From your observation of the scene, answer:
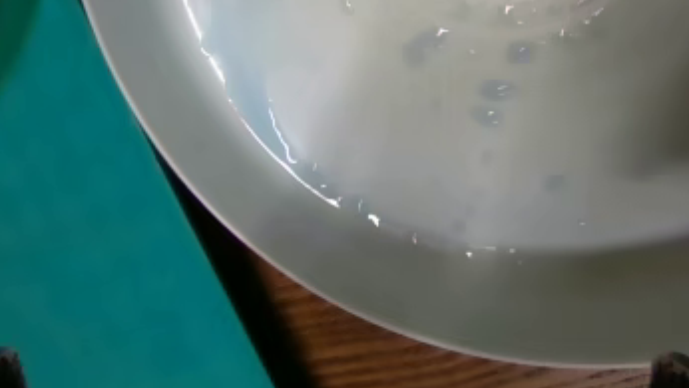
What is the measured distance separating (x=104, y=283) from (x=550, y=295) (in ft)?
0.45

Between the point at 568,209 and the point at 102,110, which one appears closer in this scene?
the point at 568,209

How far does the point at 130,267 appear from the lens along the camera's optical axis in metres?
0.20

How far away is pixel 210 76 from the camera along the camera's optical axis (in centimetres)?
15.5

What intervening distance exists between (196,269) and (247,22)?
0.08 metres

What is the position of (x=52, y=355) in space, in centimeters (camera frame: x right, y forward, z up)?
(-10.3, 23.0, -5.7)

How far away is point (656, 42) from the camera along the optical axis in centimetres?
11.9

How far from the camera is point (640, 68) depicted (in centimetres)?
12.1

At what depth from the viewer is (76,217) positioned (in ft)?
0.66

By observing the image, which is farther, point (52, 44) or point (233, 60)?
point (52, 44)

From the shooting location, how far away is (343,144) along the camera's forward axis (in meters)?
0.15

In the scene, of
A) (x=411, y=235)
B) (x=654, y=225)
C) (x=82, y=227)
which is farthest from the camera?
(x=82, y=227)

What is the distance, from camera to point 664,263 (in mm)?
130

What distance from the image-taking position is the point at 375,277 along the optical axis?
15.1cm

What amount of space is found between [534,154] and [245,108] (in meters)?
0.07

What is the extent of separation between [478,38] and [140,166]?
0.10 m

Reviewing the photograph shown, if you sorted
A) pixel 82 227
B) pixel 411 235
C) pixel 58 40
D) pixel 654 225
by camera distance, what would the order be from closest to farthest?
pixel 654 225 < pixel 411 235 < pixel 58 40 < pixel 82 227

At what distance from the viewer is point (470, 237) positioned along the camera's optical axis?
0.15 meters

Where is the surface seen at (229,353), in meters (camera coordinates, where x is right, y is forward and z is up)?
(-0.034, 0.194, -0.047)

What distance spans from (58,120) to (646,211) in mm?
160

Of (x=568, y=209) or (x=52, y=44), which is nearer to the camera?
(x=568, y=209)

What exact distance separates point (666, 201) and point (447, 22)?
56 millimetres

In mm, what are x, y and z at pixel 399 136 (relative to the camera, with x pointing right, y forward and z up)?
(12, 146, 13)
